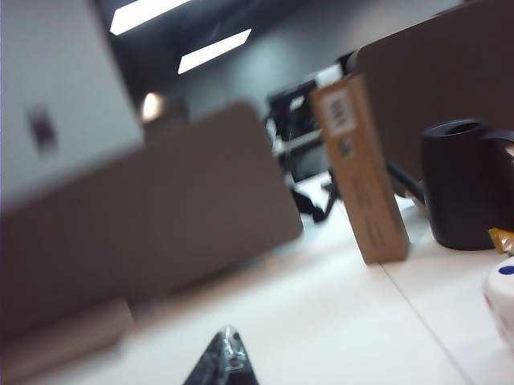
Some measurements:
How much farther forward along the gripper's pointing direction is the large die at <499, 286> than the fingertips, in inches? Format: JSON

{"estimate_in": 6.3}

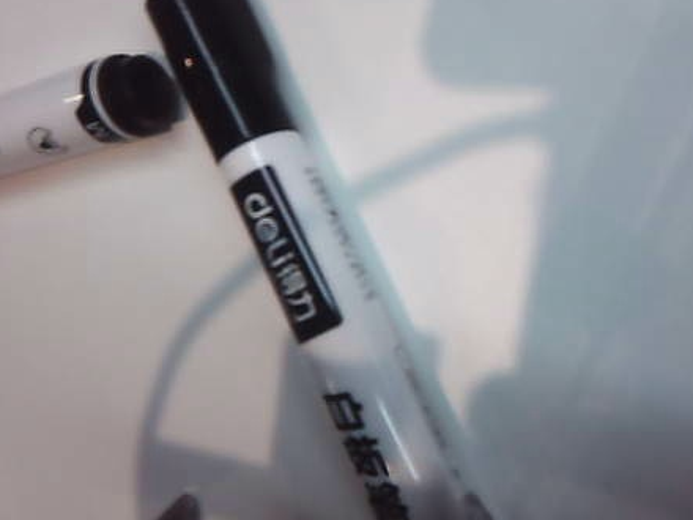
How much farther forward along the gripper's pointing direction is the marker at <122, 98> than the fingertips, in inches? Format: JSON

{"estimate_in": 2.1}

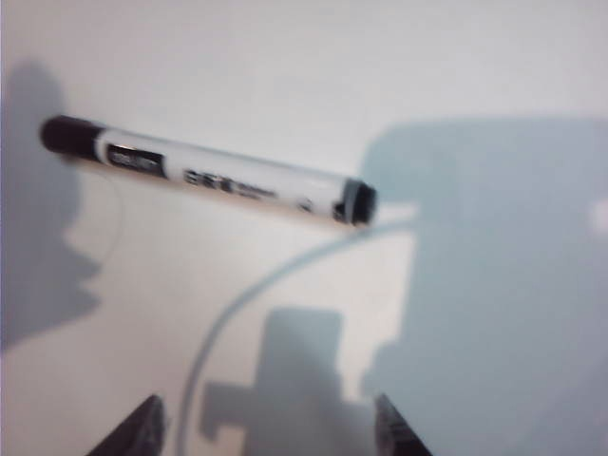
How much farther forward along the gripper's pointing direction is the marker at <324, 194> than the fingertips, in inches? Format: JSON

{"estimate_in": 2.6}

